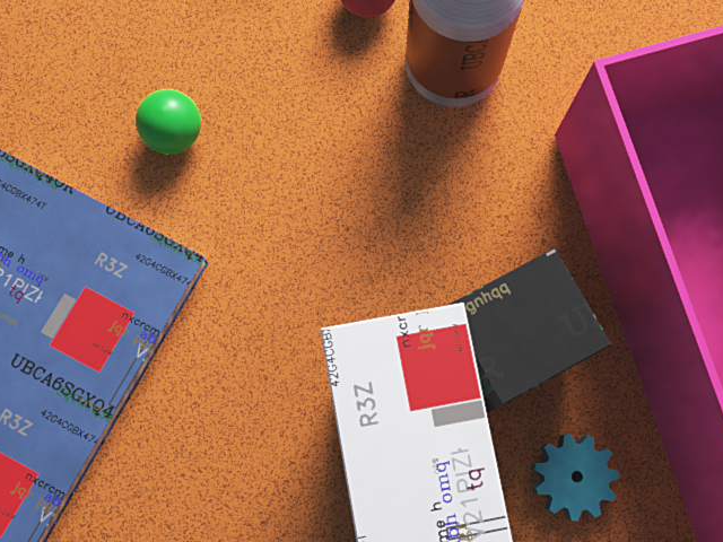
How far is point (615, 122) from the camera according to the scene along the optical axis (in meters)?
0.514

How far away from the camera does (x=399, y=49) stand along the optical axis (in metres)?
0.652

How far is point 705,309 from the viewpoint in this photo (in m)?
0.607

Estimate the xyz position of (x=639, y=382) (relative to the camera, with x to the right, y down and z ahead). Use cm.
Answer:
(18.4, 7.3, 60.1)

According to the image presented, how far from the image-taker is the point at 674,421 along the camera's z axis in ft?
1.827

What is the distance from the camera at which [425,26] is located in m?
0.549

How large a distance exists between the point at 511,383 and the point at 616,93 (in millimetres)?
211

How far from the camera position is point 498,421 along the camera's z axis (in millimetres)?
597

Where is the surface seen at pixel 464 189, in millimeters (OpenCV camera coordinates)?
(71, -56, 630)

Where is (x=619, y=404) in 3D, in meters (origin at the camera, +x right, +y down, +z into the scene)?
(0.169, 0.088, 0.598)

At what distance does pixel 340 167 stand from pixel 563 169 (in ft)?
0.504

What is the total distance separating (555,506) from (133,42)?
0.425 metres

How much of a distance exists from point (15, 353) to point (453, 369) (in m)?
0.334

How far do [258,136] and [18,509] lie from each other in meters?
0.285

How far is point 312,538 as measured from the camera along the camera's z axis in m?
0.584

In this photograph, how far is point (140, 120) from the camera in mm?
605

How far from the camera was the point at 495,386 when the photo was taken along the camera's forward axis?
479mm
